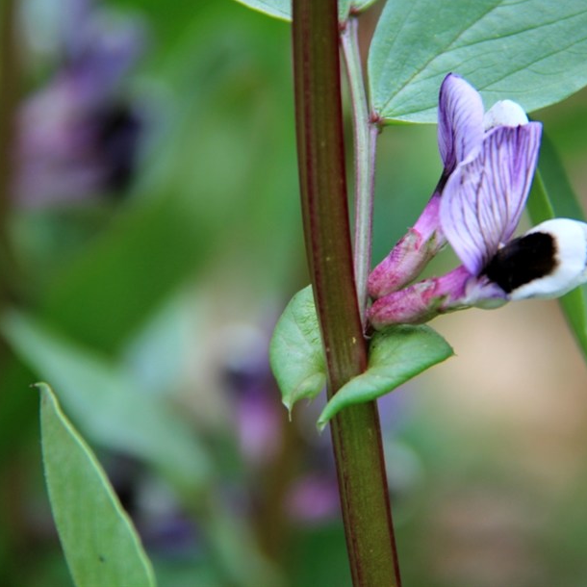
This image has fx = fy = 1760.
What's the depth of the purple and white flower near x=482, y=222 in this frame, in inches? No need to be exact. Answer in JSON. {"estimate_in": 7}
